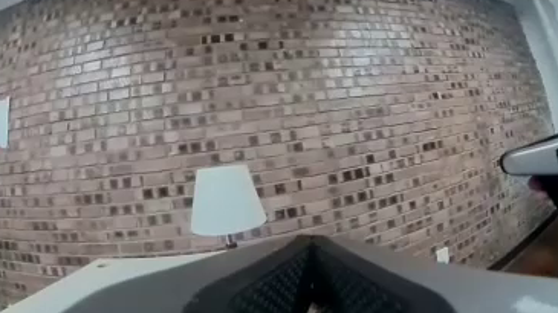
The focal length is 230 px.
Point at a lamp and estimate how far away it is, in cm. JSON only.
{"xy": [228, 209], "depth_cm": 54.8}
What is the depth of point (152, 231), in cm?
86.7
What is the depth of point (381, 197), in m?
1.15
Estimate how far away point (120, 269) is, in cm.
69.2
